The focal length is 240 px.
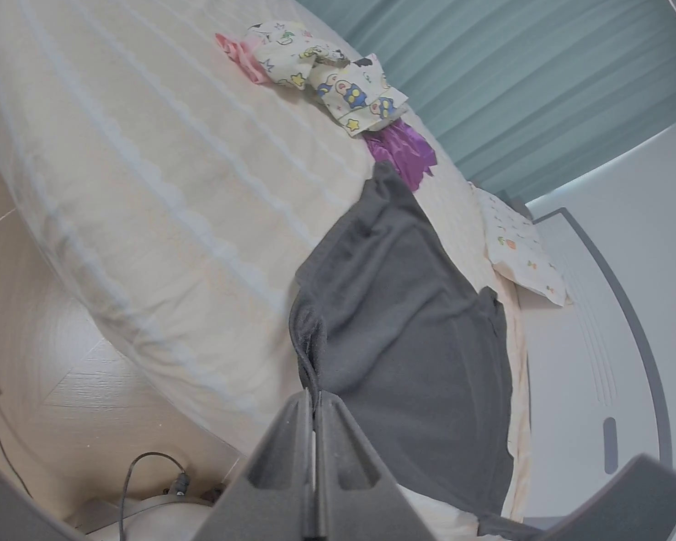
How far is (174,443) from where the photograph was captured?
0.354m

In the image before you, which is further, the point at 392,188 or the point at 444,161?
the point at 444,161

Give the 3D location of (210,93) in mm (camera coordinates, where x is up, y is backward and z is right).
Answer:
(201, -204, -138)

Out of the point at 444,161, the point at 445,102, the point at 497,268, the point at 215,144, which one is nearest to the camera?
the point at 215,144

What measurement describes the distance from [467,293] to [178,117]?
52.1 centimetres

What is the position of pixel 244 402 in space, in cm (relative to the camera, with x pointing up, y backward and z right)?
(-9.1, -14.1, -6.2)

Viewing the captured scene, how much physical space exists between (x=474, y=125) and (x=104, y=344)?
197.5 centimetres

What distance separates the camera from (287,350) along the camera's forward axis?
0.542ft

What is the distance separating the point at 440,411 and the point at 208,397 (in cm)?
26.5

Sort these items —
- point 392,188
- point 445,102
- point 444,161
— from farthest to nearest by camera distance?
point 445,102 → point 444,161 → point 392,188

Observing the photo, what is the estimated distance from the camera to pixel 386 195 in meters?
0.331

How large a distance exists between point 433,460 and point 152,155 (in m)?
0.407

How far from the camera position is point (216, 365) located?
0.136m

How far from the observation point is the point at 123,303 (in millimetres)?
116

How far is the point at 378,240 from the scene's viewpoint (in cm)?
27.9

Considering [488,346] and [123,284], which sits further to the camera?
[488,346]

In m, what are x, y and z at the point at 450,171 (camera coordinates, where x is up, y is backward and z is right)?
(0.431, -0.960, 0.502)

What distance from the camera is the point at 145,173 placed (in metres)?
0.132

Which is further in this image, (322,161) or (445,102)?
(445,102)

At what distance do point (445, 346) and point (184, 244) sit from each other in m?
0.334

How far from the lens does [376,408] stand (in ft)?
0.649

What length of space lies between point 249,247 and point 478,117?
1.718m

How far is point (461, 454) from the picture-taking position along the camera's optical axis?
0.258m
